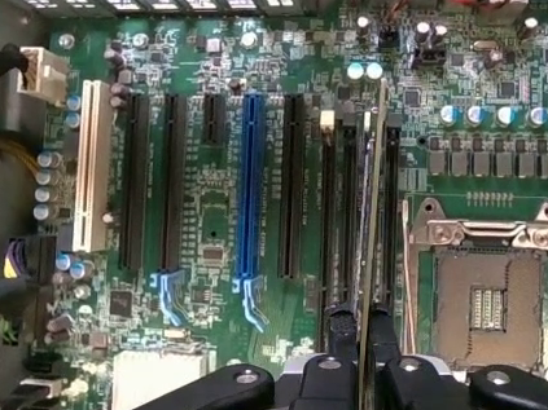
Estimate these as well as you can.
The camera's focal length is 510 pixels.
(1) Is the spot at pixel [255, 395] farther from the camera than the socket @ [490, 300], or is it the other way around?
Solution: The socket @ [490, 300]
(2) Is the spot at pixel [206, 158] farther from the camera than the spot at pixel [530, 175], or is it the other way around?
Solution: The spot at pixel [206, 158]
(3) Is the spot at pixel [430, 49] farther from the camera than the spot at pixel [341, 364], or is it the other way around?
Solution: The spot at pixel [430, 49]
(4) What distance separates the spot at pixel [543, 246] from the camera? Measure in centimeters. A rough figure will do.
Solution: 23 centimeters
(5) How far away from the viewer does the spot at pixel [211, 334] sit? Measure in centimeters. A rough figure will do.
Solution: 26 centimeters
